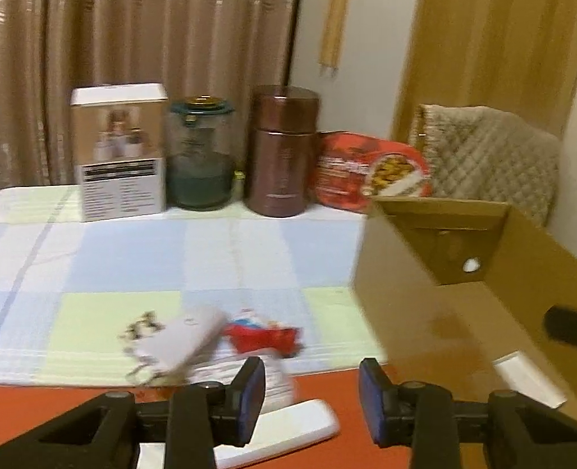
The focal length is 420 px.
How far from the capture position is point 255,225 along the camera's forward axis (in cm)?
63.4

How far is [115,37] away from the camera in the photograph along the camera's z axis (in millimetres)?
1267

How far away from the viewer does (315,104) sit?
2.006 ft

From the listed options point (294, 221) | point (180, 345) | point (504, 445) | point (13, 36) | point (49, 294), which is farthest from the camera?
point (13, 36)

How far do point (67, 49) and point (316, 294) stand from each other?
1231 millimetres

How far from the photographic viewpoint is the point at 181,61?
136.2cm

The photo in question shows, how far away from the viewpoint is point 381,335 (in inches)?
16.85

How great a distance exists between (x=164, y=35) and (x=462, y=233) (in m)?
1.225

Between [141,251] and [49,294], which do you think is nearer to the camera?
[49,294]

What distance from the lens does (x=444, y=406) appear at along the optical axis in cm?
8.6

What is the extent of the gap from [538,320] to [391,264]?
228 millimetres

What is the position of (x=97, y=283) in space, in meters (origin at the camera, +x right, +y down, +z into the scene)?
(-0.234, 0.056, 0.473)

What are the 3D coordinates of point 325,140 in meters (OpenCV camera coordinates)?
(0.060, -0.158, 0.692)

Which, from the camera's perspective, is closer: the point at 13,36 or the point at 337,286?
the point at 337,286

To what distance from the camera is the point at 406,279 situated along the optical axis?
1.212 ft

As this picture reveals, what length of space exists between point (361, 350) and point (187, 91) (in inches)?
49.58

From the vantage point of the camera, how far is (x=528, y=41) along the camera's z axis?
29.29 inches

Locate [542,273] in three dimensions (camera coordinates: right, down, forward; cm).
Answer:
(31.0, 4.4, 44.5)

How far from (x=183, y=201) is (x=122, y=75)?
991 mm

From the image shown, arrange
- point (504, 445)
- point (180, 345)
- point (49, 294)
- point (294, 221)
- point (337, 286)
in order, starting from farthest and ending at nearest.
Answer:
1. point (294, 221)
2. point (337, 286)
3. point (49, 294)
4. point (180, 345)
5. point (504, 445)

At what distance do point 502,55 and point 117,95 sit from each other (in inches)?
29.25

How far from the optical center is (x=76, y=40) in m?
1.185

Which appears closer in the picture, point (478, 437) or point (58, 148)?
point (478, 437)
